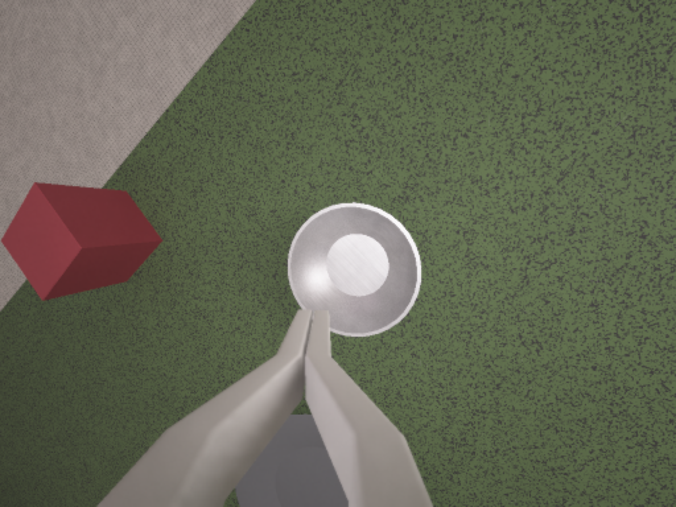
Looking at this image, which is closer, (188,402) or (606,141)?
(606,141)

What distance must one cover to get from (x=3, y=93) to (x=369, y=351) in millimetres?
2312

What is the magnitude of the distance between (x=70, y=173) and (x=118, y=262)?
1.567m

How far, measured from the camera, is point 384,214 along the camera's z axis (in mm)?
195

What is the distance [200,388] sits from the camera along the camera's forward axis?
1.045 ft

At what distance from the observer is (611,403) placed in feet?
0.666

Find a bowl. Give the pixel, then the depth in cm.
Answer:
[355,268], 23.9 cm

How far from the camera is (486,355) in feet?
0.731

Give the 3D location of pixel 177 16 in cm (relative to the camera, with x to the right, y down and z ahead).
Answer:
(-64.6, -95.5, 100.4)

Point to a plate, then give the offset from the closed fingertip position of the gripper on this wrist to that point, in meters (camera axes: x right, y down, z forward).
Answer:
(292, 470), offset (-0.043, 0.222, 0.184)

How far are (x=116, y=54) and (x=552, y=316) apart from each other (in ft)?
5.702

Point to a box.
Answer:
(78, 238)

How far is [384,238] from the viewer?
22.2cm

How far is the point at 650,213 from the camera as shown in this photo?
0.591 ft

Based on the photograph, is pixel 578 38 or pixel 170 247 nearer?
pixel 578 38

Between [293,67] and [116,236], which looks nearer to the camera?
[293,67]

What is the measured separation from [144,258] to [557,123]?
0.431m

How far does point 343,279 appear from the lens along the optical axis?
0.243 meters

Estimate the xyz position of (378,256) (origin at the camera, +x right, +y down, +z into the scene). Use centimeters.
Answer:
(3.7, 0.3, 23.2)

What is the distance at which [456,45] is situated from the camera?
0.644 feet
